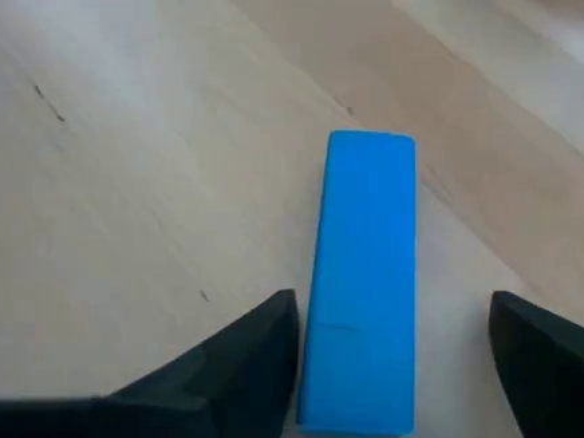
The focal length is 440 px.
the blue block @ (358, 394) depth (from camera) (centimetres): 9.1
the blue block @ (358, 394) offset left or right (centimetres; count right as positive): -1.0
